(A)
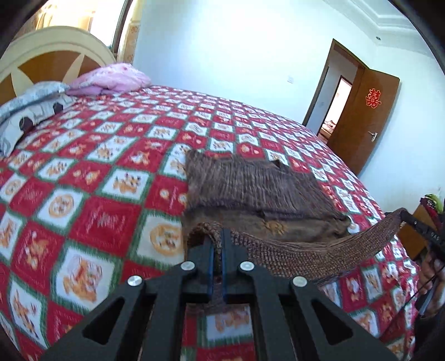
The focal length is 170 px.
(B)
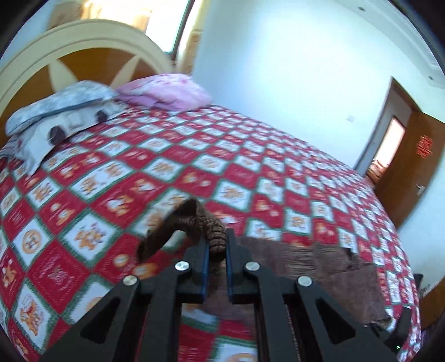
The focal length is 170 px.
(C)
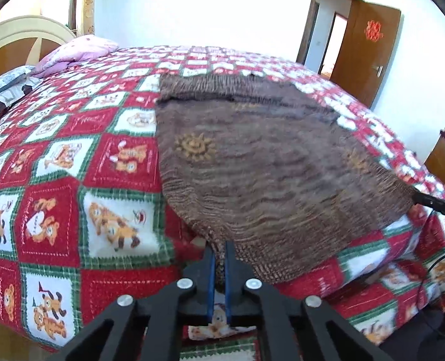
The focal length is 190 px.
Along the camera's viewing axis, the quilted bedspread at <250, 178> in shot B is 487 millimeters out.
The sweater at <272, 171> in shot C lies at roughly 216 millimeters from the camera.
